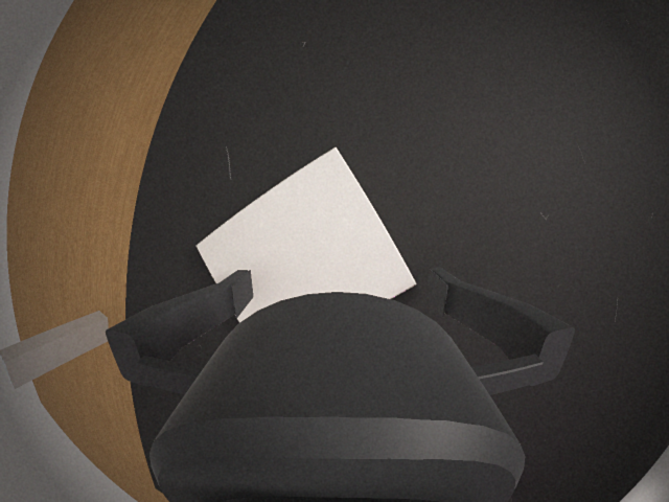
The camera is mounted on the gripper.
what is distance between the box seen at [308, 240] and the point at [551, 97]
8.5 inches
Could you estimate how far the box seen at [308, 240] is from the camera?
5.9 inches
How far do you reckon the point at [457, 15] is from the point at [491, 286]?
8.4 inches
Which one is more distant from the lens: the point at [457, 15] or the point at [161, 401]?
the point at [161, 401]
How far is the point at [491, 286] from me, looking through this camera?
6.3 inches
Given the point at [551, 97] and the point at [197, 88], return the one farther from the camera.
the point at [197, 88]
